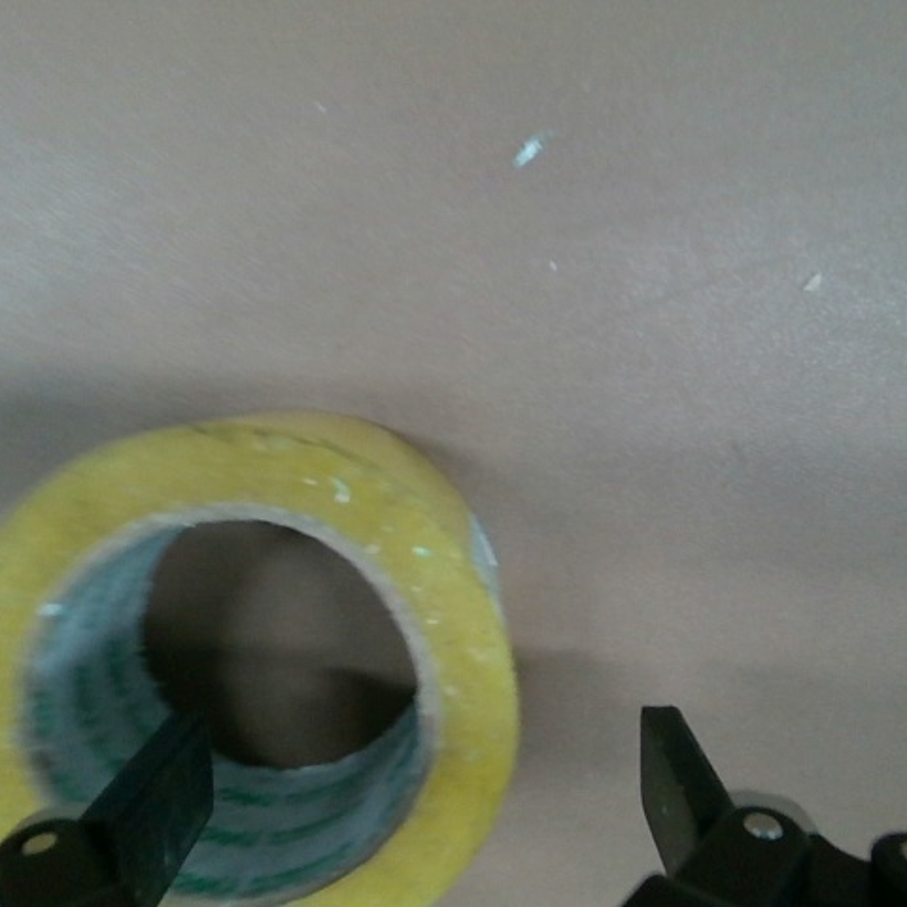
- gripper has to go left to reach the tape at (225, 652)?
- yes
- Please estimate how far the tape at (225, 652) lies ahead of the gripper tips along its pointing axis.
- roughly 11 mm
